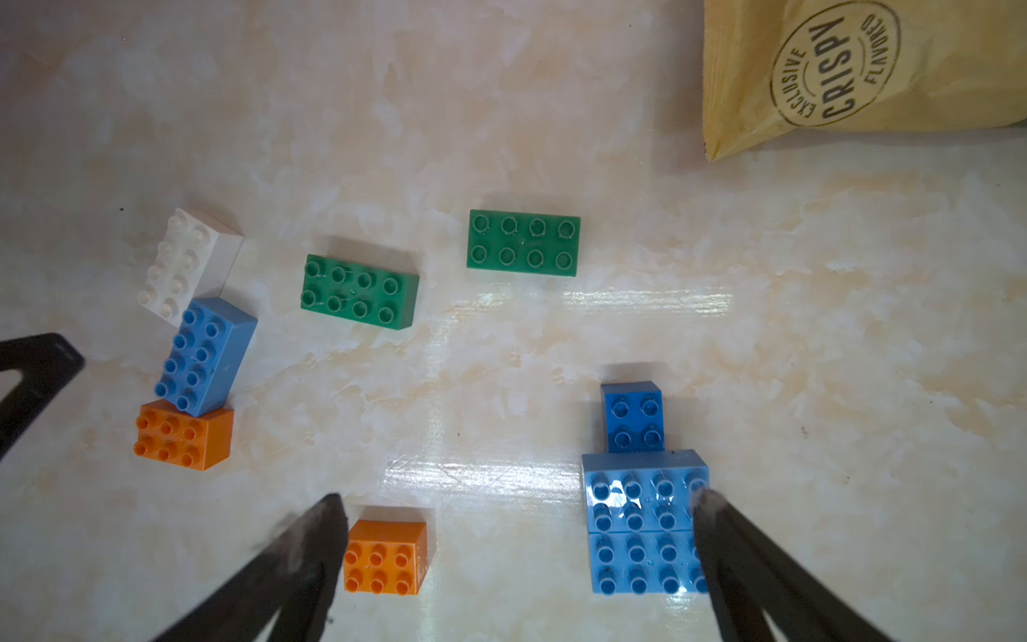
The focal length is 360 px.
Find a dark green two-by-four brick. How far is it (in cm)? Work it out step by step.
Position in the image: (347, 290)
Endpoints: (304, 282), (414, 303)
Apparent span = √((414 - 304)² + (303 - 282)²) = 112 px
Actual span ≈ 6.8 cm
Depth = focal length × actual span / apparent span = 360 × 6.8 / 112 = 21.9 cm
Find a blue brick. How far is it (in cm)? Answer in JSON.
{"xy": [215, 330], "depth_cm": 22.6}
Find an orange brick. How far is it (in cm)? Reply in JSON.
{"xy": [183, 440], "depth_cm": 23.1}
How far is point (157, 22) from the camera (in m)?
0.24
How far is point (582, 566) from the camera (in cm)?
23.3
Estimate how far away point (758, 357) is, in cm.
21.8
